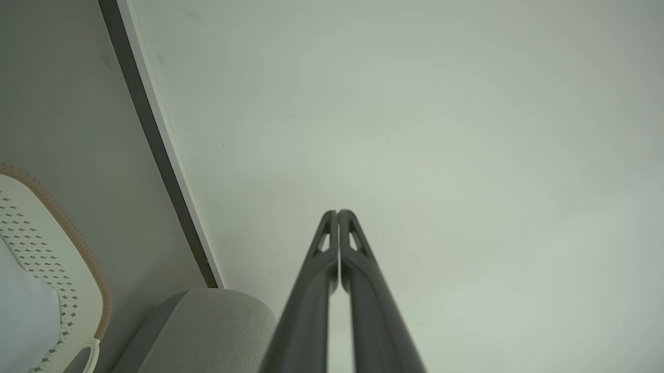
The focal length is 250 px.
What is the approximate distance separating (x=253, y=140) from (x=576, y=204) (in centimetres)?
90.5

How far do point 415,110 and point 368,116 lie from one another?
110 mm

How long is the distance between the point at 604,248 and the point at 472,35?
2.687 feet

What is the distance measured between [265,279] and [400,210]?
1.805 ft

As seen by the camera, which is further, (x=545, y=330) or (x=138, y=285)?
(x=545, y=330)

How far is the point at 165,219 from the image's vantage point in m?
0.725

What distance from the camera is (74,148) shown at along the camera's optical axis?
460 mm

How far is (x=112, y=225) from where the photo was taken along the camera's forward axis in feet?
1.807

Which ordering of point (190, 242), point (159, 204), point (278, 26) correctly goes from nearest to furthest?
1. point (278, 26)
2. point (159, 204)
3. point (190, 242)

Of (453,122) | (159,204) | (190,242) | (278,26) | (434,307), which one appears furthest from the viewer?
(434,307)

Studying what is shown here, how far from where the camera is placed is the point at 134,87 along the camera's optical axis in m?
0.574

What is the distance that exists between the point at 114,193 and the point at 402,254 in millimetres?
799

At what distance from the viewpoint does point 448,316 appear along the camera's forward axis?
1.002 meters

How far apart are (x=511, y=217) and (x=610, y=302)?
69.3 cm

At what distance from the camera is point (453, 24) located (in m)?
0.488

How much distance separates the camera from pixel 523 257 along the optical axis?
0.810m

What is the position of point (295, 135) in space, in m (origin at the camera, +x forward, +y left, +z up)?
(0.627, 0.090, 0.153)

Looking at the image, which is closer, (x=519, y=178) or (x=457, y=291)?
(x=519, y=178)

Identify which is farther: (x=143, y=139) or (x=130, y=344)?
(x=143, y=139)

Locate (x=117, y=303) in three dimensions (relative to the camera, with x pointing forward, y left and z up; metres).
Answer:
(0.564, 0.498, -0.248)

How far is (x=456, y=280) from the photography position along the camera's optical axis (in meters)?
0.887

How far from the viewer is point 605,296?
0.905 metres

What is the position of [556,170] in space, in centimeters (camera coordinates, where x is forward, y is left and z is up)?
(63.7, -58.4, 7.1)
